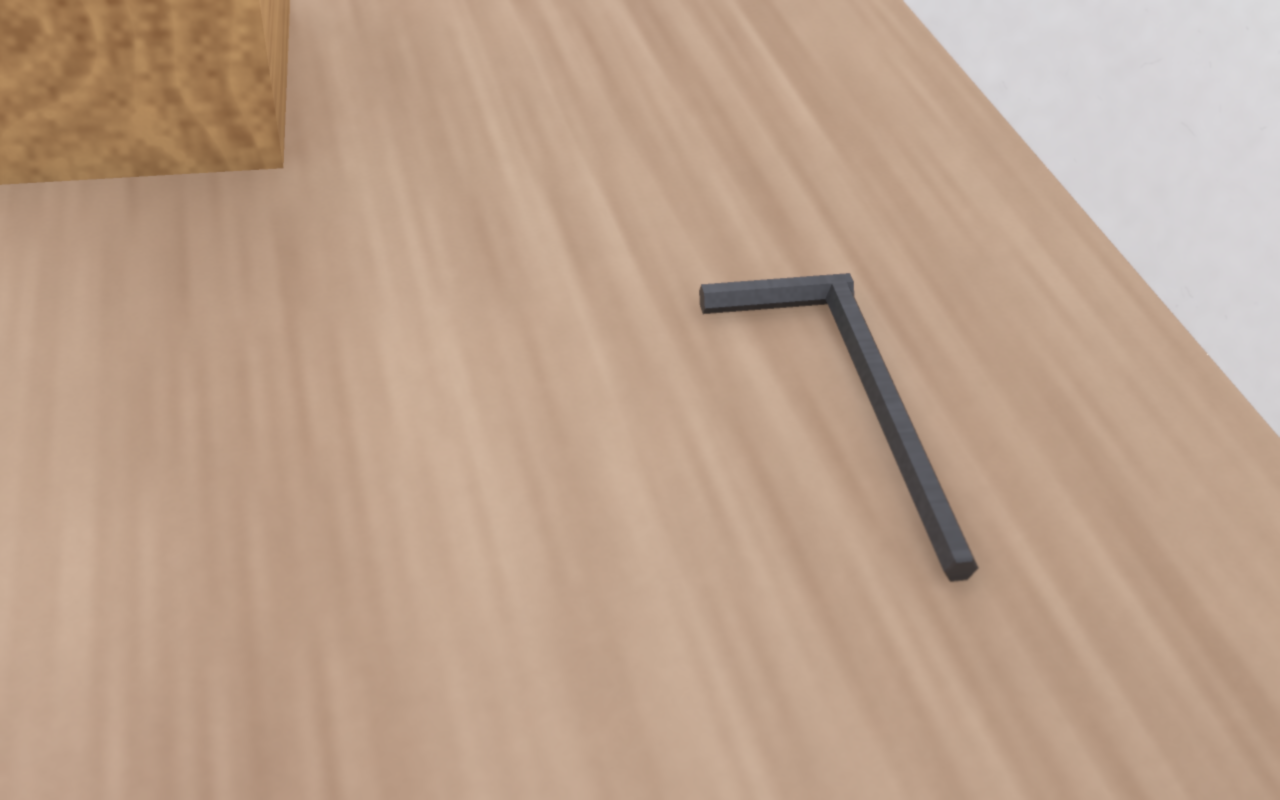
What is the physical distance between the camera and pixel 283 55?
0.950 feet

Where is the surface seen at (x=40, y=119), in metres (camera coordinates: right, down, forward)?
(-0.101, -0.047, 0.256)

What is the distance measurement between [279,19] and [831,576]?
0.526ft

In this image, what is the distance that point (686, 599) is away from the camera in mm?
193

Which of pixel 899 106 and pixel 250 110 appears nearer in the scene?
pixel 250 110

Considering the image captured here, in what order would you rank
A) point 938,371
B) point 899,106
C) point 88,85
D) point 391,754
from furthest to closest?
point 899,106 → point 88,85 → point 938,371 → point 391,754

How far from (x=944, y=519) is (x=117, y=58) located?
6.07 inches

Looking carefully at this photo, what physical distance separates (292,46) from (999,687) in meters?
0.20

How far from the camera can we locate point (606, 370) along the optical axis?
0.23m

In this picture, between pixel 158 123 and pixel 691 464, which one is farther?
pixel 158 123

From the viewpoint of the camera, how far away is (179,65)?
9.98 inches

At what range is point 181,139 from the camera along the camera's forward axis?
0.860 ft

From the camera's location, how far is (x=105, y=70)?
25.2 cm

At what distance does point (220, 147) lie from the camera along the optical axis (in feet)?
0.87

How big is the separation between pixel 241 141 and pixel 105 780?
129 mm

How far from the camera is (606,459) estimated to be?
0.698ft

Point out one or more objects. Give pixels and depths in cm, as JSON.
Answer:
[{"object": "hex key", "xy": [875, 389], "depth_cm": 22.0}]

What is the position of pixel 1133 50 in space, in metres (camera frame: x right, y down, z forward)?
(0.160, -0.114, 0.494)
